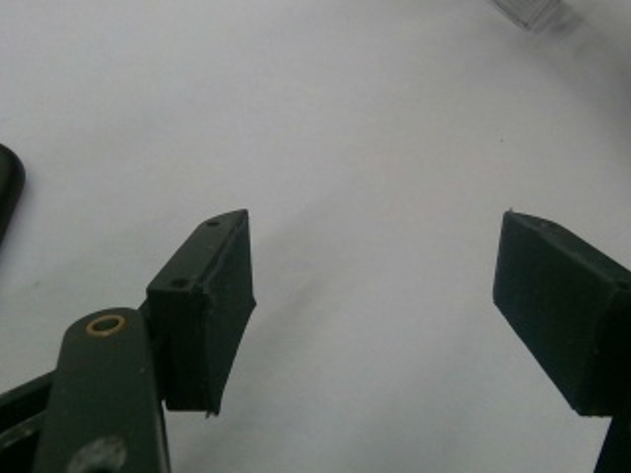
<question>Which of these two is further from the camera: the surface at <586, 269>, the surface at <618, 71>?</question>
<answer>The surface at <618, 71>.</answer>
<question>Which sits further from the lens, the surface at <574, 267> or the surface at <511, 446>?</question>
<answer>The surface at <511, 446>.</answer>
<question>Please tell me the depth of the surface at <316, 399> as seen from the camera. Round it.</question>
<answer>0.15m.</answer>
<question>What distance is the surface at <314, 154> from the camera at? Round it.</question>
<answer>0.19m.</answer>
<question>Roughly how far is the surface at <574, 267> from the surface at <511, 446> in the actual scene? Round it.</question>
<answer>0.11m.</answer>
<question>Estimate the distance between the camera and the surface at <48, 202>. Round it.</question>
<answer>0.15m.</answer>
